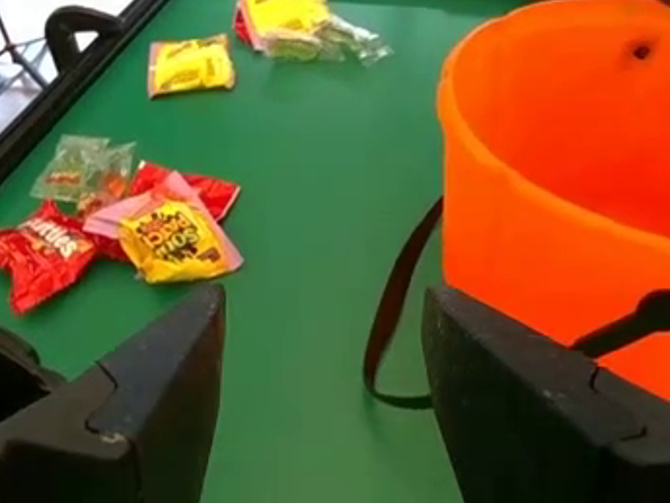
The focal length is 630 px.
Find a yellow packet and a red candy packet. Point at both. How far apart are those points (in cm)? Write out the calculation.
Yellow packet: at (189, 65), depth: about 54.4 cm
Red candy packet: at (41, 250), depth: about 39.1 cm
Offset in the image plane: about 16.9 cm
Depth offset = 54.4 - 39.1 = 15.3 cm
Straight-line distance = sqrt(offset in the image plane^2 + depth offset^2) = sqrt(16.9^2 + 15.3^2) = 22.8 cm
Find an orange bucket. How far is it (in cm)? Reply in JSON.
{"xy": [653, 123], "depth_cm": 33.2}
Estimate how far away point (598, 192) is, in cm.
36.3
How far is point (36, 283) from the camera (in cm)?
37.6
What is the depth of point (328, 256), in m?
0.384
